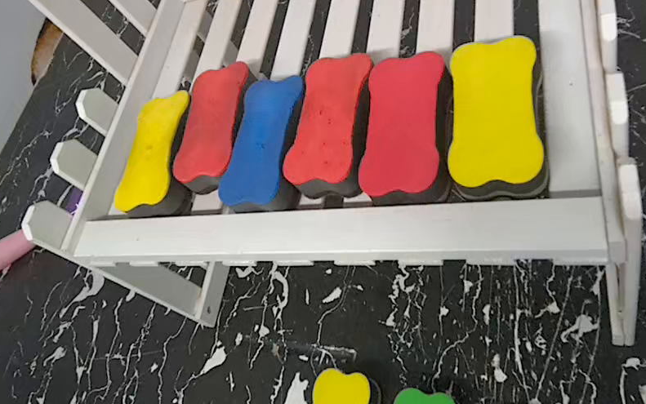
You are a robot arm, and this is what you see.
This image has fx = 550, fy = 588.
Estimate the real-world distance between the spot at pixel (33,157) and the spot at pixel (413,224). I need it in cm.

56.6 cm.

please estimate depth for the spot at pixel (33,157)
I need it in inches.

25.8 in.

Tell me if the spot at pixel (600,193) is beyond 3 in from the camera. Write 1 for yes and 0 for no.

1

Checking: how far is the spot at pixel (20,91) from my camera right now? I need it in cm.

79.1 cm.

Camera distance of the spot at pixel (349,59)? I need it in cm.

27.9 cm.

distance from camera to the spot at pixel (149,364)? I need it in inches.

17.9 in.

